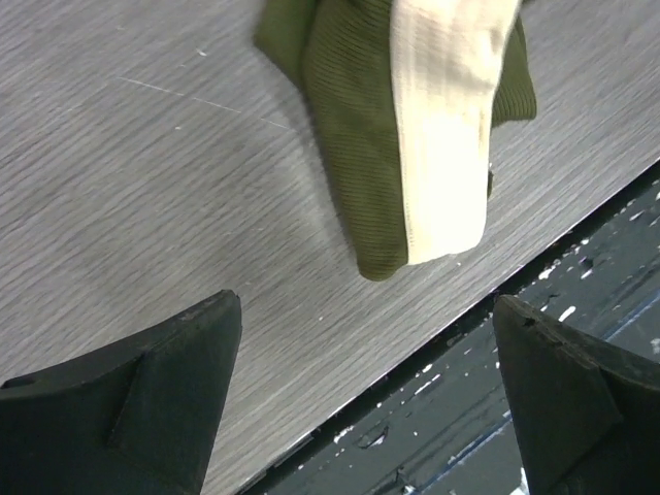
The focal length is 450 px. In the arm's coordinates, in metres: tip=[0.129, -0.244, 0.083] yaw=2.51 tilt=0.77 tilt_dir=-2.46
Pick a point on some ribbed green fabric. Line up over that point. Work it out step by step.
Ribbed green fabric: at (320, 36)
Spot straight below the gripper: (332, 267)
Gap right in the image ≈ -0.010 m
Gap up in the image ≈ 0.093 m
Image right, in the arm's axes = (cos(yaw), sin(yaw)) = (cos(2.51), sin(2.51)) = (-0.807, 0.590)
Image up, in the arm's axes = (-sin(yaw), cos(yaw)) = (-0.590, -0.807)
Move = gap right · image right + gap up · image up = -0.010 · (-0.807, 0.590) + 0.093 · (-0.590, -0.807) = (-0.047, -0.081) m
Target = tip + move = (0.129, -0.244) + (-0.047, -0.081) = (0.082, -0.325) m
Length of the move = √((-0.047)² + (-0.081)²) = 0.094 m
Lined up before moving (within 0.02 m)? 0.094 ≥ 0.02, so no
